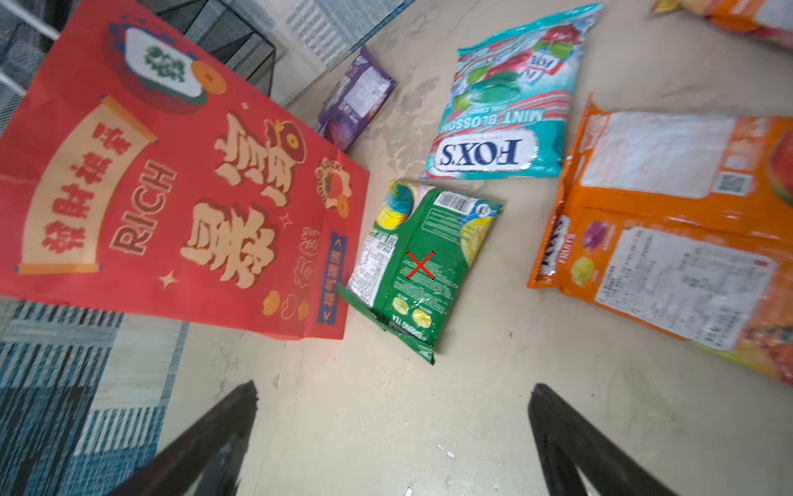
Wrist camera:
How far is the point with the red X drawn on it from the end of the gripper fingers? 6.4 inches
